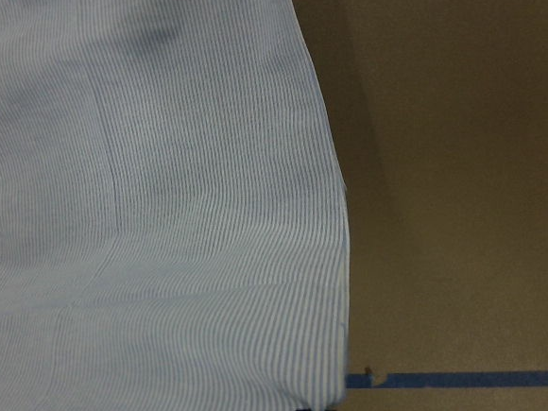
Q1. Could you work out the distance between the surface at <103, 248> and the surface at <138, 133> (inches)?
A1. 3

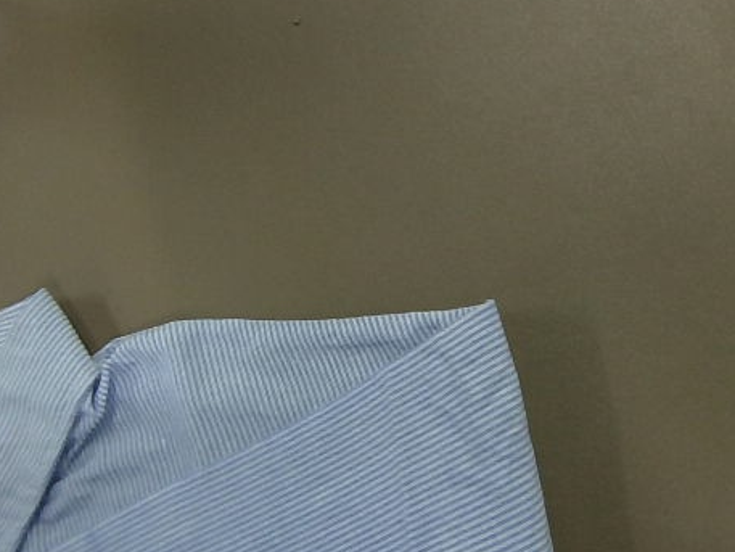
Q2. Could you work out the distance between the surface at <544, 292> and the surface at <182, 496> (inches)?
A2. 7

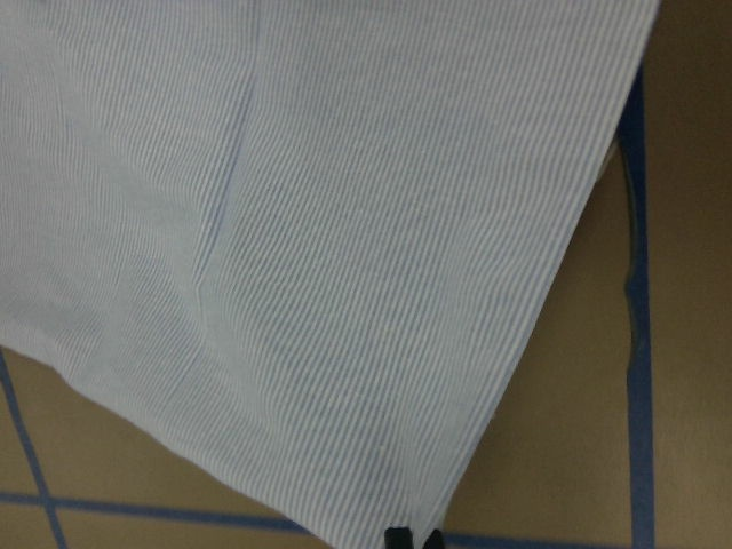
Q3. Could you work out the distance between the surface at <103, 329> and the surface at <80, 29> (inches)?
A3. 6

